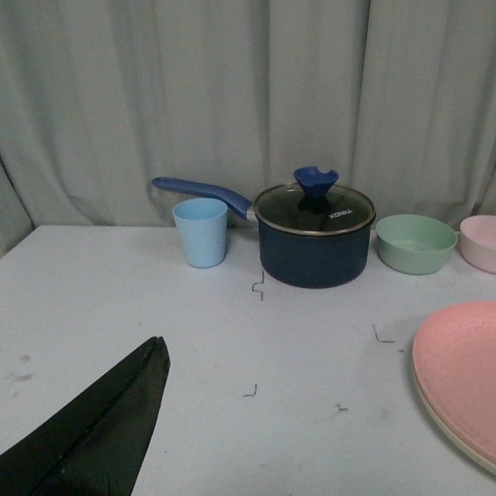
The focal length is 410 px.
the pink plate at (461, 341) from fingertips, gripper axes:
7 in to the right, 10 in down, 11 in forward
